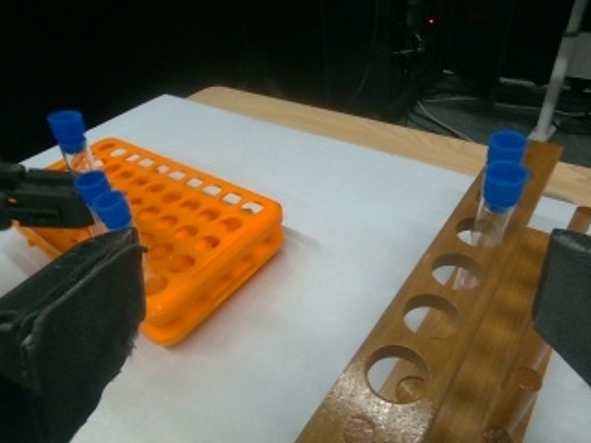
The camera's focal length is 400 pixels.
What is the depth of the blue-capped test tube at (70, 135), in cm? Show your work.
Actual span ≈ 3.2 cm
Edge pixels: (62, 111), (82, 171)
Span in pixels = √((82 − 62)² + (171 − 111)²) = 63 px
Distance from the camera = focal length × actual span ÷ span in pixels = 400 × 3.2 ÷ 63 = 20.3 cm
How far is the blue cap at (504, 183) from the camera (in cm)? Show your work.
Actual span ≈ 2.2 cm
Edge pixels: (502, 212), (507, 160)
Span in pixels = √((507 − 502)² + (212 − 160)²) = 52 px
Distance from the camera = focal length × actual span ÷ span in pixels = 400 × 2.2 ÷ 52 = 16.9 cm
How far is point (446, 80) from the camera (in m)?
2.06
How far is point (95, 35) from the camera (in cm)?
110.7
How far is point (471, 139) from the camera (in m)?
1.63
